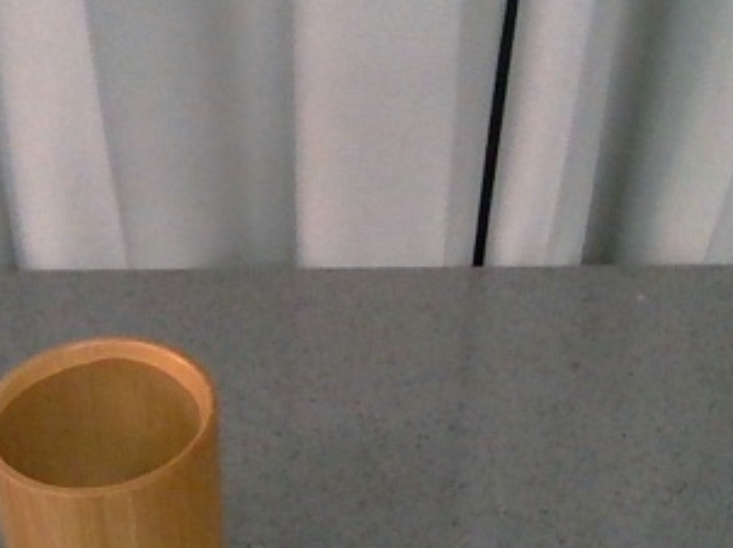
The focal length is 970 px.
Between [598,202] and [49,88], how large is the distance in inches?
14.73

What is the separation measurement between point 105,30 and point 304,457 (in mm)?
266

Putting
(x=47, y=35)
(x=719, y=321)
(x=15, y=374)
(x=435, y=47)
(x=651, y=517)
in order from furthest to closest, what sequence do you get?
(x=719, y=321) > (x=435, y=47) > (x=47, y=35) > (x=651, y=517) > (x=15, y=374)

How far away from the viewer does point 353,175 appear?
62.4cm

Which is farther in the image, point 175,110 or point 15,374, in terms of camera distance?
point 175,110

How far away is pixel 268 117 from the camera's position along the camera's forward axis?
2.073 feet

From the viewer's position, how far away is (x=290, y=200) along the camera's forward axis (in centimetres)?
66.0

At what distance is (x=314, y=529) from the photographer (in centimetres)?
45.8

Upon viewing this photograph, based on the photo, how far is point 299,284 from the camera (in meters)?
0.635

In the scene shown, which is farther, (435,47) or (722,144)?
(722,144)

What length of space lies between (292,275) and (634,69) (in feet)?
0.846

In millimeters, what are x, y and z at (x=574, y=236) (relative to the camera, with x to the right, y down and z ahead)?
(138, -26, 673)

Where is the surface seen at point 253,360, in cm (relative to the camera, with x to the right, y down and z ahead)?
(-6.7, 5.0, 56.5)

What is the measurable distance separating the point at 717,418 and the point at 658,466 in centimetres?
5.7

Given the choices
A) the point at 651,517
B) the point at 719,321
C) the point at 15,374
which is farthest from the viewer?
the point at 719,321

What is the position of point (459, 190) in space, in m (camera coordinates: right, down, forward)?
(0.059, -0.055, 0.641)

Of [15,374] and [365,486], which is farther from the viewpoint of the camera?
[365,486]

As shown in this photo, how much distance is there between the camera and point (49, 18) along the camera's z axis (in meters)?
0.534

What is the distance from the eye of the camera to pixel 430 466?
49.8 centimetres

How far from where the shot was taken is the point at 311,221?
64.5 cm

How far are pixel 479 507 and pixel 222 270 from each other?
0.252 meters

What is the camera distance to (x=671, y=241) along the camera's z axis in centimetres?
68.6

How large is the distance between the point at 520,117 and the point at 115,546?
406mm
